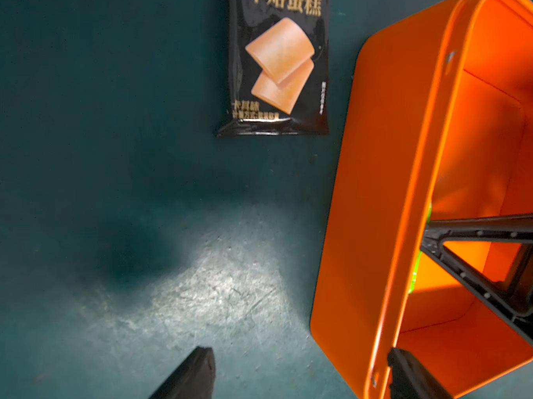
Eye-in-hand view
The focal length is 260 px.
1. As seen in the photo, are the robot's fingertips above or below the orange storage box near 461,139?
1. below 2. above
1
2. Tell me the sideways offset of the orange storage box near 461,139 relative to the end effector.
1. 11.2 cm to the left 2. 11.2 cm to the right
2
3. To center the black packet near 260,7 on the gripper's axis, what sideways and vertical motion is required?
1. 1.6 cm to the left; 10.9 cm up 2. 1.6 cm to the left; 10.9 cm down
1
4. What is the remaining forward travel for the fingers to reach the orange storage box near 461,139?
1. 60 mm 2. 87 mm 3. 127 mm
3
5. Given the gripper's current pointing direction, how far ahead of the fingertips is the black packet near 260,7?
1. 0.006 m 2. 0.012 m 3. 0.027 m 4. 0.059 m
4
